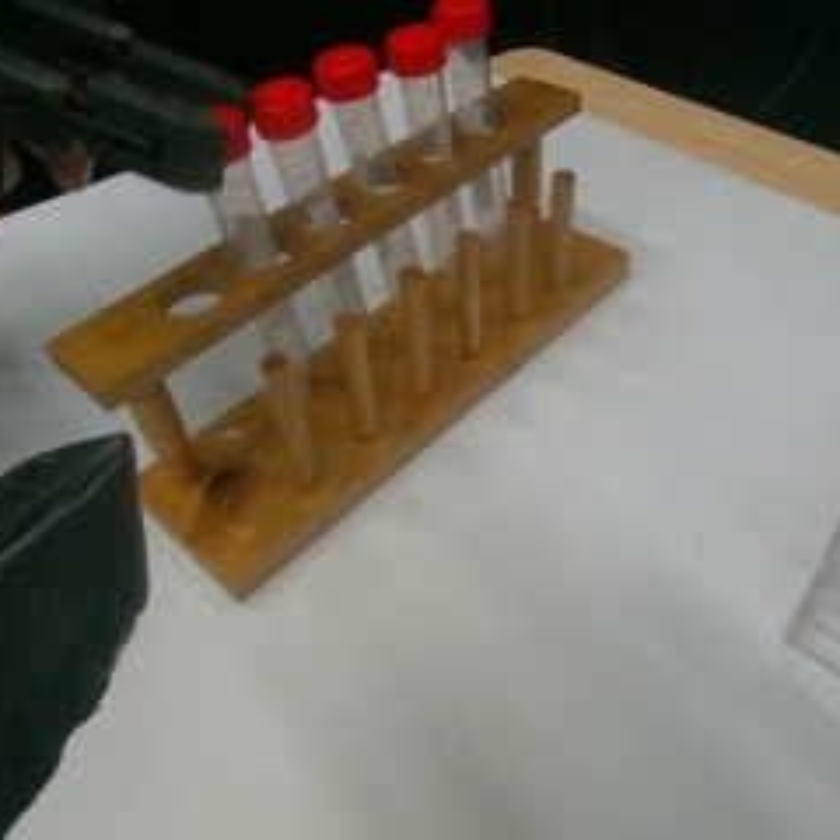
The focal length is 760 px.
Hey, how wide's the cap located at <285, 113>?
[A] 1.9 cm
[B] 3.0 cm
[A] 1.9 cm
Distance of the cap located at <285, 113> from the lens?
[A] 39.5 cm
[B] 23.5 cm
[B] 23.5 cm
